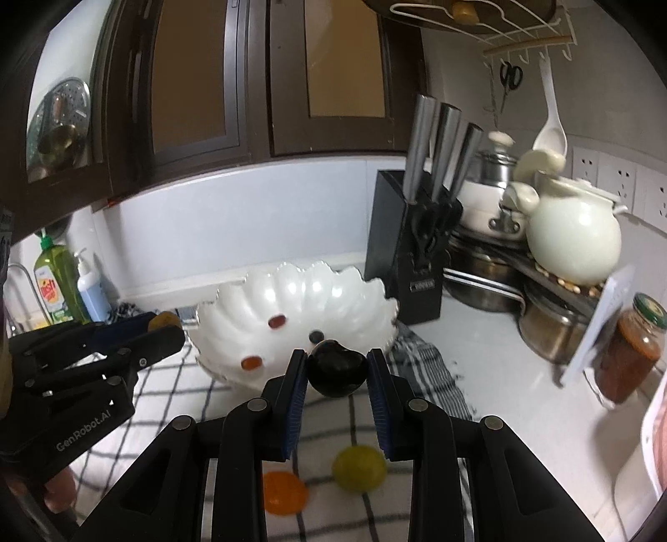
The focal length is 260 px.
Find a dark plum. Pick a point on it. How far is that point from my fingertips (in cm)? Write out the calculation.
Where the fingertips would meet: at (339, 357), depth ≈ 12.9 cm
Dark plum: at (337, 373), depth ≈ 11.1 cm
Forward = object depth - fingertip depth = 11.1 - 12.9 = -1.8 cm
Right of the fingertips ≈ -0.1 cm
Down from the fingertips ≈ 0.2 cm
Total distance = √(forward² + right² + down²) = √((-1.8)² + (-0.1)² + 0.2²) = 1.8 cm
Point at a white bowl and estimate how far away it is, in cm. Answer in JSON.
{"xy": [334, 292], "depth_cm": 43.2}
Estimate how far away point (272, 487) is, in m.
0.160
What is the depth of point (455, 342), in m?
0.354
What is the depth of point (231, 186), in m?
0.412
